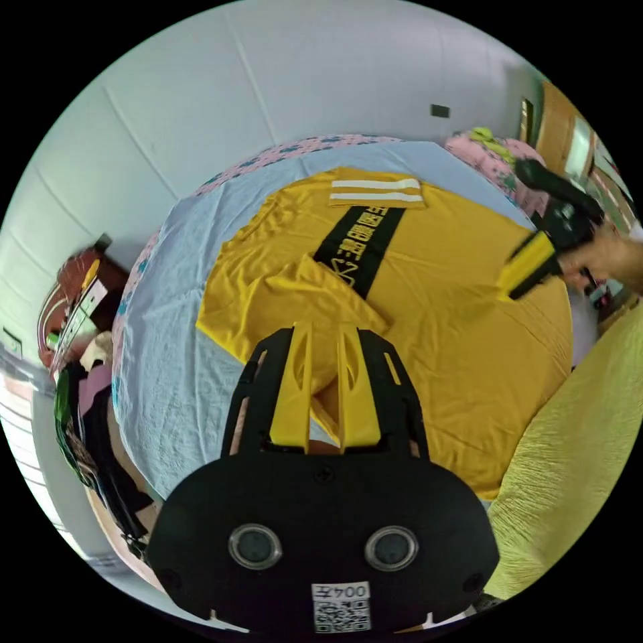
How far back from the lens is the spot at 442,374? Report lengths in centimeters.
22.8 centimeters
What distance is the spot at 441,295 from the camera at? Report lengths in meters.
0.268 meters
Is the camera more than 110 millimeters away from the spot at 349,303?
yes
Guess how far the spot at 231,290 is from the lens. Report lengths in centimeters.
33.5 centimeters
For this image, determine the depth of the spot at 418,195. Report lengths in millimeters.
359 millimeters
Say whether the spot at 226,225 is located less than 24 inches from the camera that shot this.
yes
